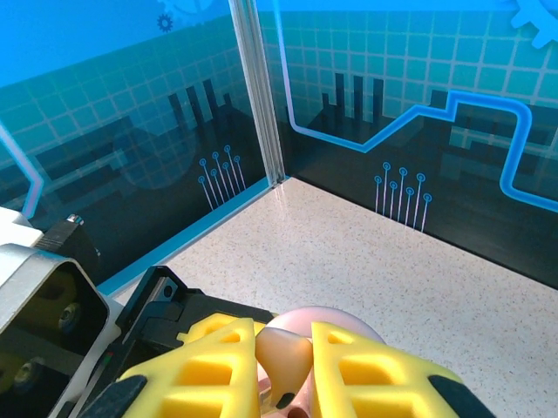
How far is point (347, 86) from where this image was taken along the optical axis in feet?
2.157

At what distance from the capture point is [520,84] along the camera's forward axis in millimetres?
453

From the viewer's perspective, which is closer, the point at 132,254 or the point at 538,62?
the point at 538,62

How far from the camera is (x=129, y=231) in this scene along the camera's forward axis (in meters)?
0.745

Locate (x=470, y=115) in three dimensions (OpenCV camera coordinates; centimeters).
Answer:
(29.2, -14.9, 51.9)

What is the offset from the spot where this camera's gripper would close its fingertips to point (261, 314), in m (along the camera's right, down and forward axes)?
(-0.009, 0.008, 0.049)

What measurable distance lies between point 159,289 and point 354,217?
645 mm

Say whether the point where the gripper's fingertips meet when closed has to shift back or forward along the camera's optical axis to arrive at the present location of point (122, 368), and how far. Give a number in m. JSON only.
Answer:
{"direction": "forward", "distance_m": 0.042}

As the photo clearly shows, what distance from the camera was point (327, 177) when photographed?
2.751 feet

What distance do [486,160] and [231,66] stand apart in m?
0.551

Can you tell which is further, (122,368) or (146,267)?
(146,267)

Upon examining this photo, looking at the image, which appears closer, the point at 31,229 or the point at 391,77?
the point at 31,229

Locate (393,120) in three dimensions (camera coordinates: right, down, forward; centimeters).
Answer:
(20.7, -16.8, 62.2)

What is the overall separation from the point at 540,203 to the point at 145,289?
57.7 centimetres

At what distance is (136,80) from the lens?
0.640 metres

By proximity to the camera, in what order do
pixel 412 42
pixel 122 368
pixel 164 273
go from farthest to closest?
pixel 412 42 → pixel 164 273 → pixel 122 368

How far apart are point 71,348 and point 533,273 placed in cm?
68.2

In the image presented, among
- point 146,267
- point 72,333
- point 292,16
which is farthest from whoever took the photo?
point 146,267

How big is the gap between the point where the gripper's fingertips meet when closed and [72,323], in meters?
0.073

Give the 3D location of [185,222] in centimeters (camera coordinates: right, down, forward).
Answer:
(-23.4, 2.5, 84.0)

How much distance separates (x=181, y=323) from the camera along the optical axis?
141mm

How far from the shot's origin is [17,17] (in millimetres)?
497

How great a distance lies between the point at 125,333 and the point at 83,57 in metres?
0.586

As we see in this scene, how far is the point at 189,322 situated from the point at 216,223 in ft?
2.331

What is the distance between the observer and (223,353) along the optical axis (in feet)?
0.236

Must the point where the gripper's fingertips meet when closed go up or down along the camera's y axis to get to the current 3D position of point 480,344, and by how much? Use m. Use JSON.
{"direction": "down", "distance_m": 0.163}

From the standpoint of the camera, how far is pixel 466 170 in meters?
0.569
